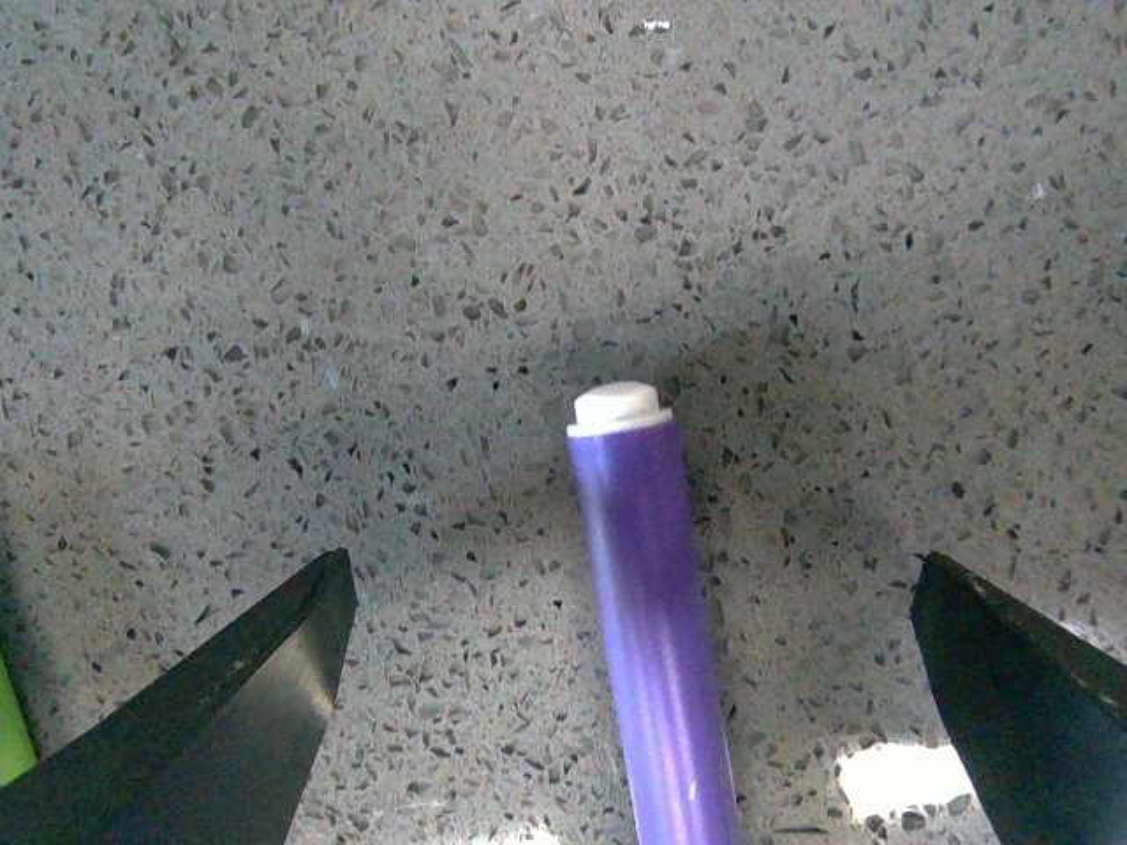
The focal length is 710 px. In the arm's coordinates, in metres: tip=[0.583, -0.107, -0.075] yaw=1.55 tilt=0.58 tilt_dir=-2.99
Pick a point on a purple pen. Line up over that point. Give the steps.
Purple pen: pixel (650, 617)
Going straight down, the gripper lands at: (625, 580)
Error right in the picture ≈ 0.003 m
Error up in the picture ≈ -0.004 m
Picture right, in the arm's axes = (cos(yaw), sin(yaw)) = (cos(1.55), sin(1.55)) = (0.021, 1.000)
Picture up, in the arm's axes = (-sin(yaw), cos(yaw)) = (-1.000, 0.021)
Move = error right × picture right + error up × picture up = 0.003 × (0.021, 1.000) + (-0.004) × (-1.000, 0.021) = (0.004, 0.003) m
Goal = tip + move = (0.583, -0.107) + (0.004, 0.003) = (0.587, -0.104) m
Length of the move = √(0.004² + 0.003²) = 0.005 m
Lined up to begin with (within 0.02 m)? 0.005 < 0.02, so yes
